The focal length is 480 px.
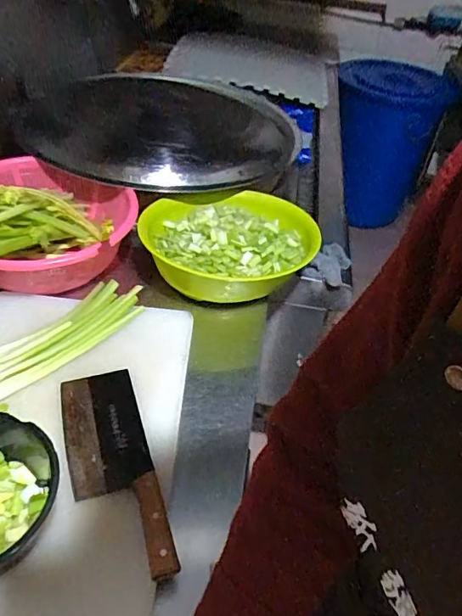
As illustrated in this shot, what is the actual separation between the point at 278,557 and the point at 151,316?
509 millimetres

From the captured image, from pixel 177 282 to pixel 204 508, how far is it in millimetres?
339

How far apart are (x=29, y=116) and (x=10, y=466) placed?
59.7cm

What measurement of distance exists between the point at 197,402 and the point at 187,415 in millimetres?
27

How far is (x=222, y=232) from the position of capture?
853 mm

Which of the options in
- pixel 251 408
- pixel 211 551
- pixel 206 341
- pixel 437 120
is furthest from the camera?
pixel 437 120

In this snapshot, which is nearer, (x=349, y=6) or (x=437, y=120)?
(x=349, y=6)

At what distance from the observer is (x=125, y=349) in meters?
0.74

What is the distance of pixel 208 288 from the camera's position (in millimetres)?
773

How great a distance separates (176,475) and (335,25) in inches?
82.21

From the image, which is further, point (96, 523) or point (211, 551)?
point (211, 551)

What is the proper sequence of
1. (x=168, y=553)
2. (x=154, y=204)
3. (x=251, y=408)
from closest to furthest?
(x=168, y=553) → (x=251, y=408) → (x=154, y=204)

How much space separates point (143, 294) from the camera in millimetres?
830

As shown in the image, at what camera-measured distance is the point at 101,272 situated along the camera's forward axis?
850mm

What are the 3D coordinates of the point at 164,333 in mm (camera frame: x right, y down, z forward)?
(-108, 41, 777)

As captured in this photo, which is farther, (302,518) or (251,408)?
(251,408)

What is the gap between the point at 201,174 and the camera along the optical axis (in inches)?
35.83

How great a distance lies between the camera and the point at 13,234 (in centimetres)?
77.0

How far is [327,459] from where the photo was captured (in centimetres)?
36.1

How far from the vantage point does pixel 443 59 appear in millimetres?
2340

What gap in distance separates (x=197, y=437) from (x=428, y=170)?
226.1 cm

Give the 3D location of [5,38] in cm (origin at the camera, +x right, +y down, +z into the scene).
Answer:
(-24.2, -28.9, 51.3)

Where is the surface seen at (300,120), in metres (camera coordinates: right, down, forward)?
(0.236, -0.641, 1.629)
